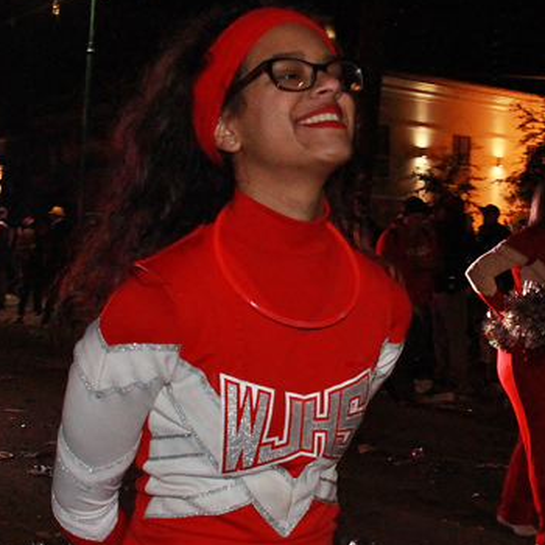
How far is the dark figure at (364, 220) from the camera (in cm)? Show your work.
Opposite edges: (368, 196), (364, 251)
Physical span ≈ 13.3 cm
Span in the image = √((368 - 364)² + (251 - 196)²) = 55 px
Focal length ≈ 1030 px
Depth = focal length · physical span / span in the image = 1030 · 13.3 / 55 = 249.1 cm
